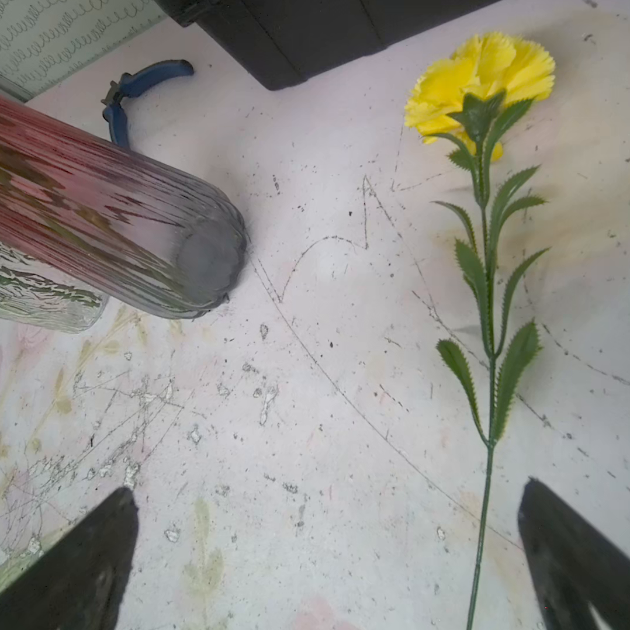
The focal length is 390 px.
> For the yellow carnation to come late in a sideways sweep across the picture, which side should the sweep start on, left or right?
left
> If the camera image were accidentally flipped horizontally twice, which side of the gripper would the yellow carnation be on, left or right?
right
